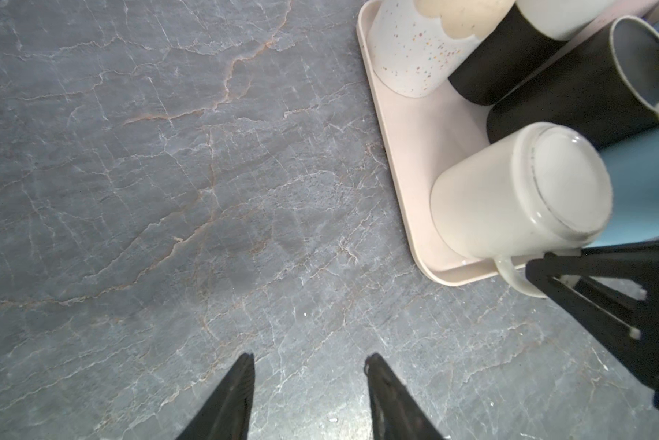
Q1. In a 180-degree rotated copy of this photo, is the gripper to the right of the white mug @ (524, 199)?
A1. Yes

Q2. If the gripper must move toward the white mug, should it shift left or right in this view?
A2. Right

